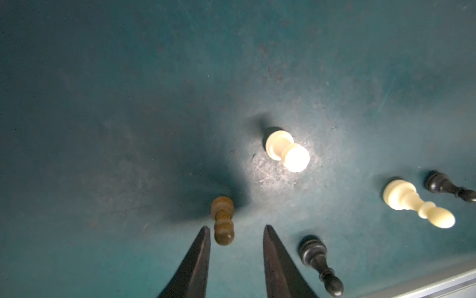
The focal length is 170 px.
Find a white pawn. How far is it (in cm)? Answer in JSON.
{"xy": [283, 150], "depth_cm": 8.4}
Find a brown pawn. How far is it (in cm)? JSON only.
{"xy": [222, 205], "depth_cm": 10.3}
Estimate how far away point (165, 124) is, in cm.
9.3
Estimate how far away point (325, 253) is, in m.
0.121
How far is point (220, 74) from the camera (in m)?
0.090
